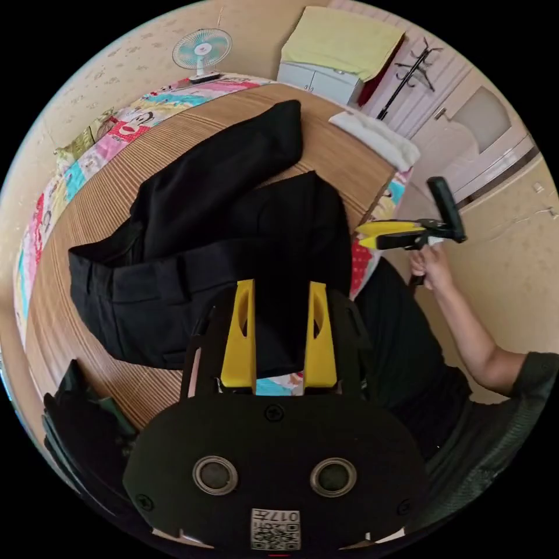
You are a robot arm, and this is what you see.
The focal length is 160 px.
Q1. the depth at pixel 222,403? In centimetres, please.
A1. around 4.9 cm

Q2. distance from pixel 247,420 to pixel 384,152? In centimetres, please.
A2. around 80.8 cm

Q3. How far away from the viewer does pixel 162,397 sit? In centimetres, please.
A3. around 21.2 cm

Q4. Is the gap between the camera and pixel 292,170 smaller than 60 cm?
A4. yep

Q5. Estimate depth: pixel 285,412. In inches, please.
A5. around 1.9 in

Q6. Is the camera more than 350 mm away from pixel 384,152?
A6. yep

